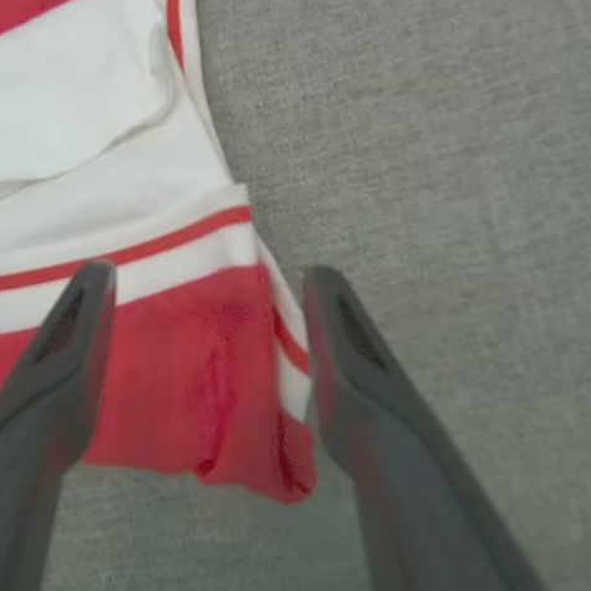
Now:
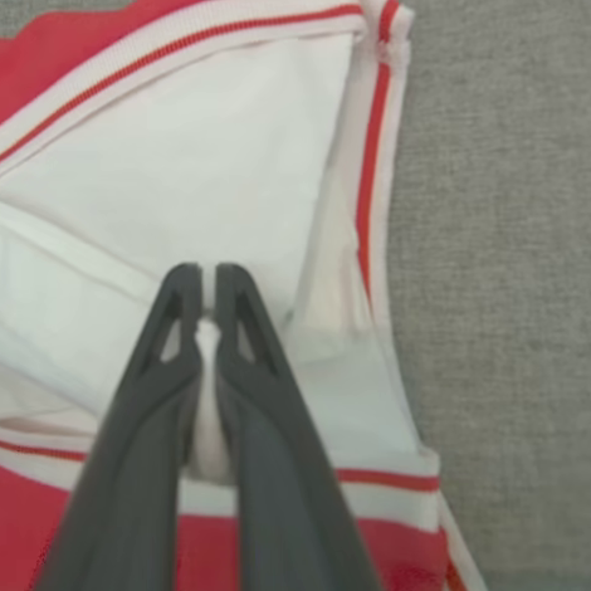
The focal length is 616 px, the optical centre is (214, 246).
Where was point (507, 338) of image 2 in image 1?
[329, 96]
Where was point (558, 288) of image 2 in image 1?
[367, 40]
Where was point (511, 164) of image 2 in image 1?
out of view
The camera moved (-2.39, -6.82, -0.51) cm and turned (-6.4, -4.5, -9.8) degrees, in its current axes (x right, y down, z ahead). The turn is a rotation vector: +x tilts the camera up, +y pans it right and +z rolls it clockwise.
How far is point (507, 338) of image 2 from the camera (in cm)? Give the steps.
In image 1: (329, 96)
Lens distortion: small
With the camera's turn undone = (329, 96) rotated by (6.4, 4.5, 9.8) degrees = (416, 45)
Disparity in y = 45 - 338 = -293 px
Pixels from centre = 45 - 246 = -201 px
Depth = (focal length * move down - pixels from centre * move ahead) / disparity = (616 * (-6.82) - (-201) * (-0.51)) / (-293) = (-4201.12 - 102.51) / (-293) = -4303.63 / (-293) = 14.7 cm
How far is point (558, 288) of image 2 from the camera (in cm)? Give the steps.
In image 1: (367, 40)
Lens distortion: small
With the camera's turn undone = (367, 40) rotated by (6.4, 4.5, 9.8) degrees = (469, -10)
Disparity in y = -10 - 288 = -298 px
Pixels from centre = -10 - 246 = -256 px
Depth = (focal length * move down - pixels from centre * move ahead) / disparity = (616 * (-6.82) - (-256) * (-0.51)) / (-298) = (-4201.12 - 130.56) / (-298) = -4331.68 / (-298) = 14.5 cm
